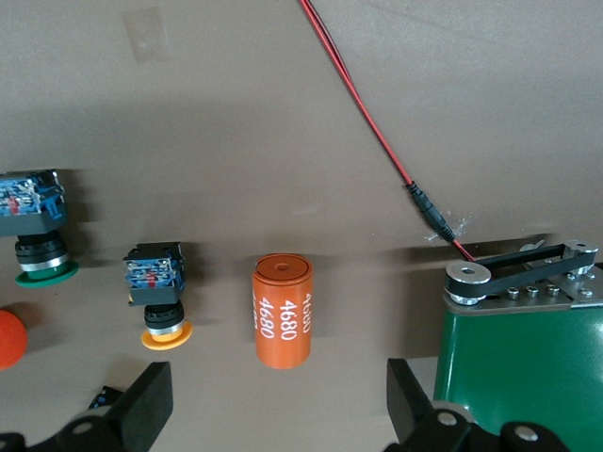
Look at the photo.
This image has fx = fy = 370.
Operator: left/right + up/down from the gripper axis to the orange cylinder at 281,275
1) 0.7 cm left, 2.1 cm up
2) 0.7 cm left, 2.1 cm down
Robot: 1) 0.7 cm left, 2.1 cm up
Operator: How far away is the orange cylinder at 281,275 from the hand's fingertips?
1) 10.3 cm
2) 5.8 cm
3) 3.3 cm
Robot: 1) 10.3 cm
